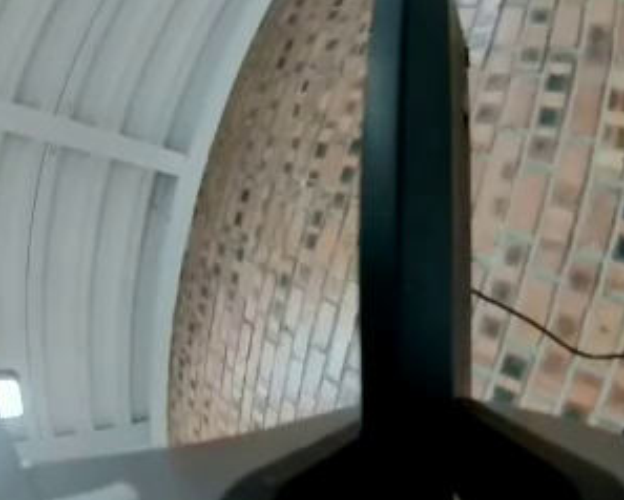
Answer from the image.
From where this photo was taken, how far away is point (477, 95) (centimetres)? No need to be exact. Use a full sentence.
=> The distance from the camera to point (477, 95) is 52 centimetres.
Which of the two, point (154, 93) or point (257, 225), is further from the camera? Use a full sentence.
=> From the camera's viewpoint, the farther of point (154, 93) and point (257, 225) is point (154, 93).
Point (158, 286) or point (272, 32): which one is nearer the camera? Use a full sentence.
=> In this photo, of point (158, 286) and point (272, 32), the one closer to the camera is point (272, 32).
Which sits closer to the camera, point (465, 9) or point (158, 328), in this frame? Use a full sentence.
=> Looking at point (465, 9) and point (158, 328), the camera sits closer to point (465, 9).
